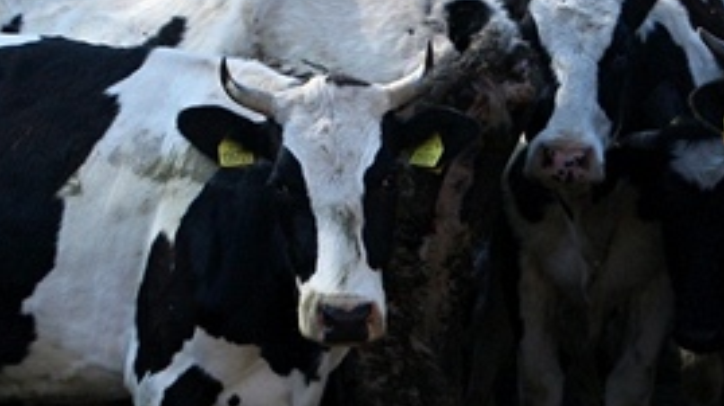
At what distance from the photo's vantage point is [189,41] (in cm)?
1645

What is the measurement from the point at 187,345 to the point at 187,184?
531 millimetres

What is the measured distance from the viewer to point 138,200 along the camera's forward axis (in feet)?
47.8

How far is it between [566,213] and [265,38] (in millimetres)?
1391

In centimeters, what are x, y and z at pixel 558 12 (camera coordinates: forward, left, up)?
(1694, -66, 64)

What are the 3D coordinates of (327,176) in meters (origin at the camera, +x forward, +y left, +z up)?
(13.75, 0.10, 0.07)

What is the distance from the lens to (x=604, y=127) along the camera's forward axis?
1660 cm

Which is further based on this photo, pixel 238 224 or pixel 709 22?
pixel 709 22

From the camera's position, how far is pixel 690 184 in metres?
16.6

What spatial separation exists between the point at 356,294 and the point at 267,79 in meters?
1.22

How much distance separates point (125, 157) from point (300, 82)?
0.60 metres

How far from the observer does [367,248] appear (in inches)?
540

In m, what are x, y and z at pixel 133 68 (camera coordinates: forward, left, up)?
(15.16, 0.69, 0.41)

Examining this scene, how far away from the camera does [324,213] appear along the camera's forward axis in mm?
13682

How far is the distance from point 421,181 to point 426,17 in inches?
36.8

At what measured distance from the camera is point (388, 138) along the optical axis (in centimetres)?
1399

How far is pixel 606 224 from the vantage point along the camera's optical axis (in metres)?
17.2

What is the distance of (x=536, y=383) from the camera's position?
17.3 m

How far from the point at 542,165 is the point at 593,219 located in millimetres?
1171

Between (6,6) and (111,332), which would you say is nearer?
(111,332)

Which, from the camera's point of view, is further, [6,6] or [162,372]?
[6,6]
